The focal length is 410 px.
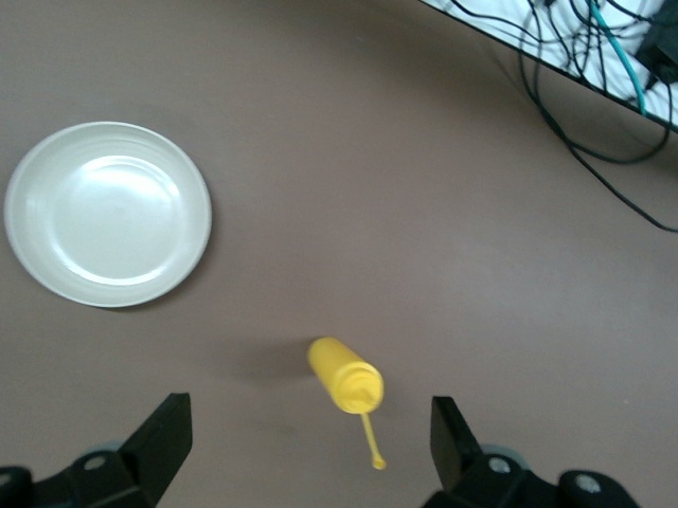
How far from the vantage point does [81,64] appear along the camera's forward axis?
0.453 meters

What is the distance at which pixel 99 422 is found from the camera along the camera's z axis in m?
0.451

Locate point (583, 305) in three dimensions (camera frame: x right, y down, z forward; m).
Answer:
(0.351, 0.072, 0.591)

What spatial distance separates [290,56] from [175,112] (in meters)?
0.156

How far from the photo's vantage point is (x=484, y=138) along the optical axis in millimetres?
561

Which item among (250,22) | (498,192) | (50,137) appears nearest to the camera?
(50,137)

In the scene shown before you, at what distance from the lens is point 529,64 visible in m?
0.579

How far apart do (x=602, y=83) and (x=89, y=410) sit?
0.816 meters

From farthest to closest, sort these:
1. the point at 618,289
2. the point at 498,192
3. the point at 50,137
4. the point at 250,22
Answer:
the point at 618,289
the point at 498,192
the point at 250,22
the point at 50,137

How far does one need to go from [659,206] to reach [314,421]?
1.988 ft

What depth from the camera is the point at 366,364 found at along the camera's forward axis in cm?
38.3

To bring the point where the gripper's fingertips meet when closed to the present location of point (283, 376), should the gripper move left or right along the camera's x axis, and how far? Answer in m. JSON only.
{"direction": "left", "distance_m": 0.060}

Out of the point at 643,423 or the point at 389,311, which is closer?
the point at 389,311

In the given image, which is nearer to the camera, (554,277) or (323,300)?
(323,300)

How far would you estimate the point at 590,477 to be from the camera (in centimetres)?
9.7

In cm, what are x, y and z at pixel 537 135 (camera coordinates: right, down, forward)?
(27.9, -17.1, 58.0)

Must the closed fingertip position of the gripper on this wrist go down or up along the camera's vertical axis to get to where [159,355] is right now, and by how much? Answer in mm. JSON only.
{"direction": "down", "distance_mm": 54}

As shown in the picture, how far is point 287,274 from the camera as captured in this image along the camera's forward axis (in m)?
0.499

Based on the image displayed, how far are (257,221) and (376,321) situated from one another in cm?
19.3

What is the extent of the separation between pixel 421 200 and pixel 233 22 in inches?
12.50

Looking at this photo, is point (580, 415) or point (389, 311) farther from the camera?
point (580, 415)

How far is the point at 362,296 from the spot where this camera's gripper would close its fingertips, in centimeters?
35.7

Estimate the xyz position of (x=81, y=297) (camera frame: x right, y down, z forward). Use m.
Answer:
(-0.276, 0.045, 0.431)

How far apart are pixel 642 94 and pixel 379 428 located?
63.4 cm

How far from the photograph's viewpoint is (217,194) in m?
0.483

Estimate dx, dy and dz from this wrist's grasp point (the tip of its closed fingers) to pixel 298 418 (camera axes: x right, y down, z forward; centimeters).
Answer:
(-4.3, 13.9, 33.5)

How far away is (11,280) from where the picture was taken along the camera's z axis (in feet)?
1.426
